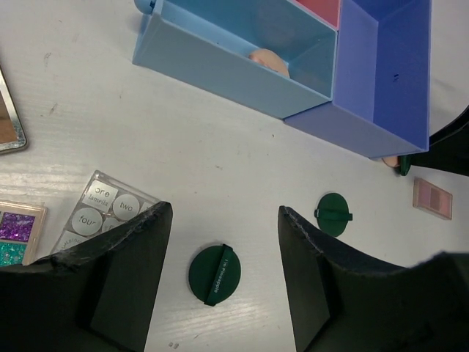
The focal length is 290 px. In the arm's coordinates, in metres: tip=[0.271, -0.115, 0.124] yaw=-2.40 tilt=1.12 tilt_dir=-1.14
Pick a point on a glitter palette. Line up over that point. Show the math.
Glitter palette: pixel (18, 231)
Where the gripper would land: (156, 215)
Gap right in the image: about -0.095 m
Gap up in the image: about -0.013 m
Image right, in the arm's axes = (cos(yaw), sin(yaw)) = (cos(-2.40), sin(-2.40)) = (-0.737, -0.675)
Image up, in the arm's axes = (-sin(yaw), cos(yaw)) = (0.675, -0.737)
Move = gap right * image right + gap up * image up = -0.095 * (-0.737, -0.675) + (-0.013) * (0.675, -0.737) = (0.061, 0.074) m
New position = tip + move = (0.271, -0.115) + (0.061, 0.074) = (0.332, -0.041) m
Length of the move = sqrt(0.061^2 + 0.074^2) = 0.096 m
Already lined up (within 0.02 m)? 0.096 >= 0.02, so no
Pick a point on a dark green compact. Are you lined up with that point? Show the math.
Dark green compact: pixel (214, 273)
Where the gripper would land: (156, 215)
Gap right in the image: about 0.054 m
Gap up in the image: about -0.052 m
Image right, in the arm's axes = (cos(yaw), sin(yaw)) = (cos(-2.40), sin(-2.40)) = (-0.737, -0.675)
Image up, in the arm's axes = (-sin(yaw), cos(yaw)) = (0.675, -0.737)
Move = gap right * image right + gap up * image up = 0.054 * (-0.737, -0.675) + (-0.052) * (0.675, -0.737) = (-0.075, 0.002) m
New position = tip + move = (0.271, -0.115) + (-0.075, 0.002) = (0.196, -0.113) m
Length of the move = sqrt((-0.075)^2 + 0.002^2) = 0.075 m
Lined up (within 0.02 m)? 0.075 >= 0.02, so no
